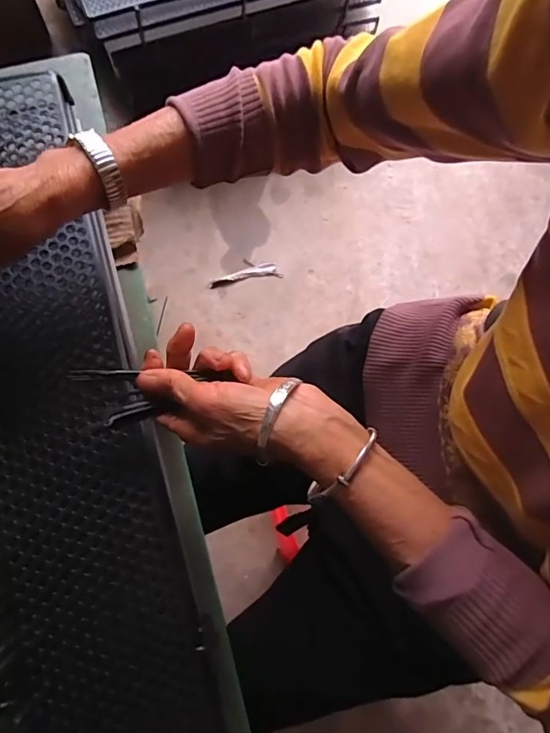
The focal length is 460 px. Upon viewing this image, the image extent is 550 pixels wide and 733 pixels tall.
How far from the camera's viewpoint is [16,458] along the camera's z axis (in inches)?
13.50

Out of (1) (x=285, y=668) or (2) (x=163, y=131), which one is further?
(1) (x=285, y=668)

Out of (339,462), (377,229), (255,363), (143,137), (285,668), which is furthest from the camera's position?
(377,229)

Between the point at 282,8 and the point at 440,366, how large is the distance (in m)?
0.989

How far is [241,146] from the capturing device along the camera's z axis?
0.342 metres

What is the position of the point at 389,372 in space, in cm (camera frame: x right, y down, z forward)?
(10.6, 0.7, 44.0)

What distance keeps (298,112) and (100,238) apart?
0.193 metres

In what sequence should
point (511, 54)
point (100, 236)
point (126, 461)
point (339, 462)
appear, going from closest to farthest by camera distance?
point (511, 54) < point (339, 462) < point (126, 461) < point (100, 236)

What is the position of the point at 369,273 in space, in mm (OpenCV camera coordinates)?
(225, -225, 1139)

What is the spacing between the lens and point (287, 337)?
112.5 centimetres

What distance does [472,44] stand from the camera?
23.3 centimetres

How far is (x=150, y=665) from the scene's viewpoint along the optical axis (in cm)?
32.5

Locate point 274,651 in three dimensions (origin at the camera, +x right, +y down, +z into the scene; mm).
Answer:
(-2, 336, 527)

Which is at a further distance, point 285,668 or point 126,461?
point 285,668

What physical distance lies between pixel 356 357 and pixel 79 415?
27.5 centimetres

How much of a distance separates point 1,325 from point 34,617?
0.230 meters

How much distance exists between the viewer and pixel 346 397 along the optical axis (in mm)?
469

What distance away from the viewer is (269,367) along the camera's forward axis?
3.546 feet

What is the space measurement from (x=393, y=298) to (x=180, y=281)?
51.3 cm

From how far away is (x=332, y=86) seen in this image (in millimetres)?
317

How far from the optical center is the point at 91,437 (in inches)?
13.87

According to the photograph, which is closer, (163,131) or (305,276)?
(163,131)

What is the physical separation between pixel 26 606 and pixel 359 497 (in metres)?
0.259
